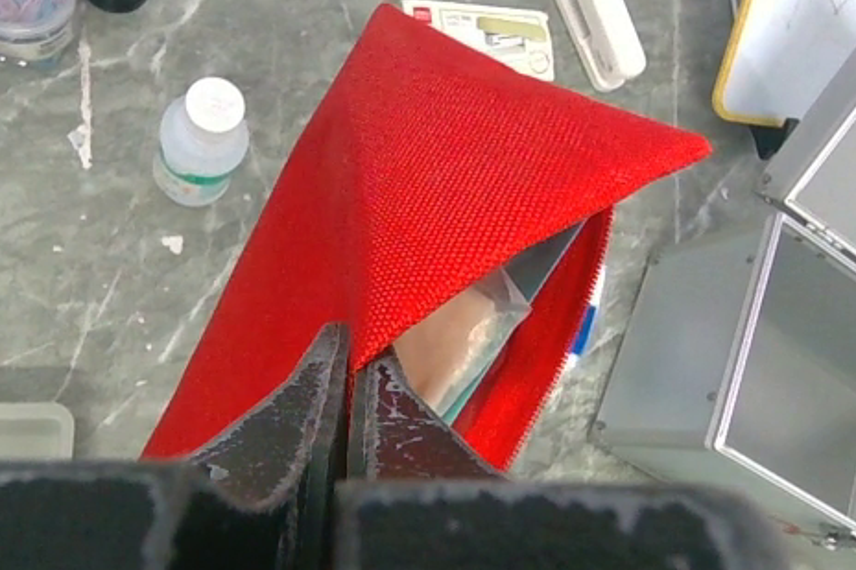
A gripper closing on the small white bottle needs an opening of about 0.045 m.
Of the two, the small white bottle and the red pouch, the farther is the small white bottle.
